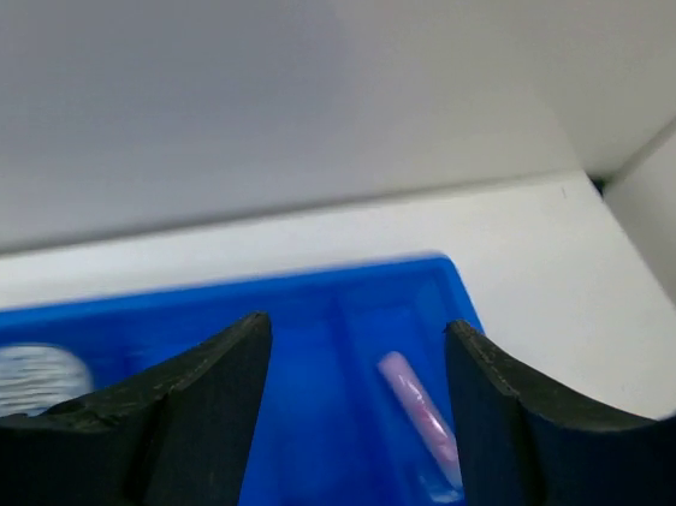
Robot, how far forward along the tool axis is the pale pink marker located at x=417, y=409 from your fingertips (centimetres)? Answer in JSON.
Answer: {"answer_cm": 7.8}
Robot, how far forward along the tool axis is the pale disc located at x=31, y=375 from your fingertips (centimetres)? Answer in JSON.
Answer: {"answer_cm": 4.0}
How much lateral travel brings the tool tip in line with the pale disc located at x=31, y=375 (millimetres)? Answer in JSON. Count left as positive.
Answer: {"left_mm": 189}
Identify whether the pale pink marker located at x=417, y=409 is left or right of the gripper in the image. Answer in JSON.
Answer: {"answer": "right"}
